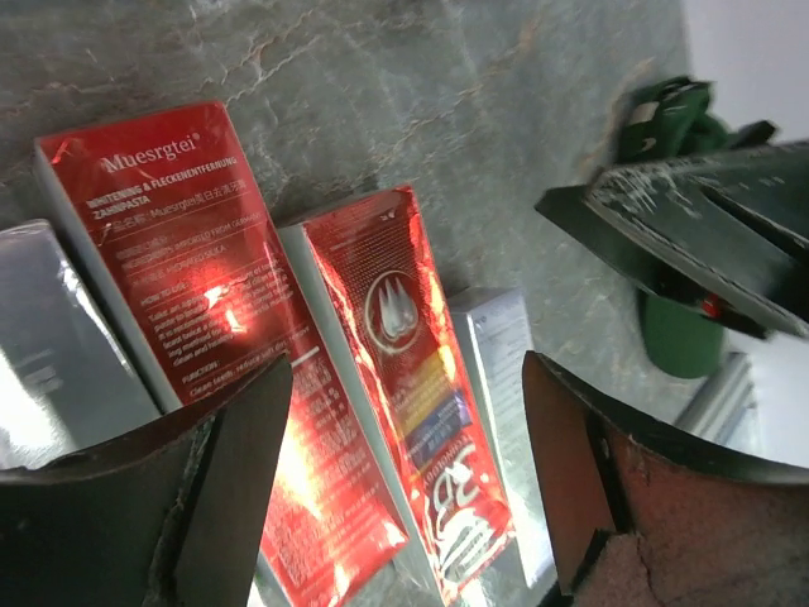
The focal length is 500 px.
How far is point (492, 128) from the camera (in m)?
0.31
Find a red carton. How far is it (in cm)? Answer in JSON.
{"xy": [158, 205], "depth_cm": 15.2}
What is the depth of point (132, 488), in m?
0.07
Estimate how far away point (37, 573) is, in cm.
5.3
